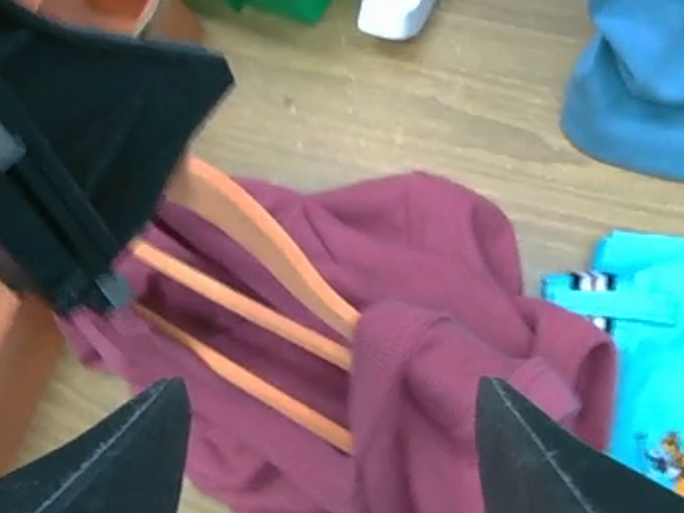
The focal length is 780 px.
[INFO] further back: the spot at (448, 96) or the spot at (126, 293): spot at (448, 96)
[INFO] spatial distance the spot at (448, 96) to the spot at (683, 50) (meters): 0.128
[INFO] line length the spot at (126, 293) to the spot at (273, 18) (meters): 0.337
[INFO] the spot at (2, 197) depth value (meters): 0.171
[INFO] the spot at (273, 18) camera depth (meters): 0.494
